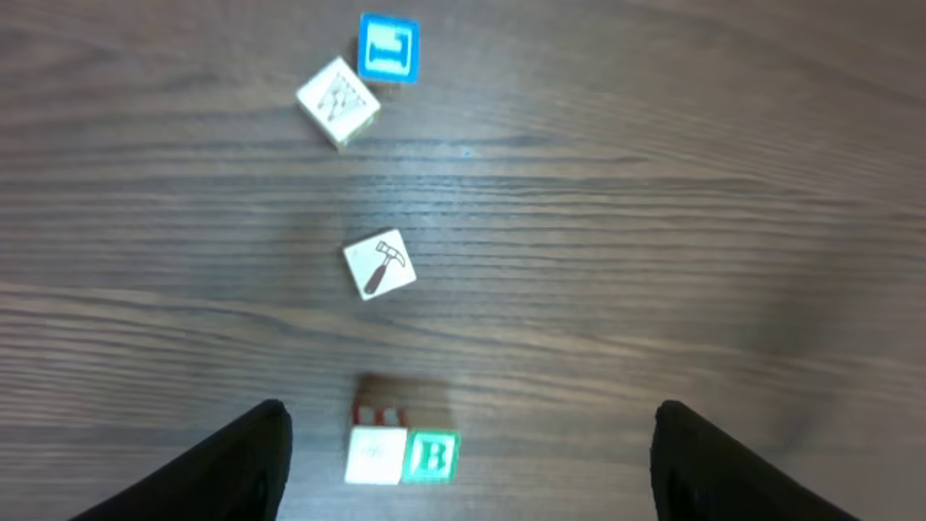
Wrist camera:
> If the gripper's shell got scuffed by the block at (336, 99), which side, right or left in the camera's view, would the scuff most likely be on?
left
> In top-left-origin pixel coordinates, would checking whether the y of the block at (336, 99) is below the y of the cream hammer-marked cube at (378, 255) numerically return true?
yes
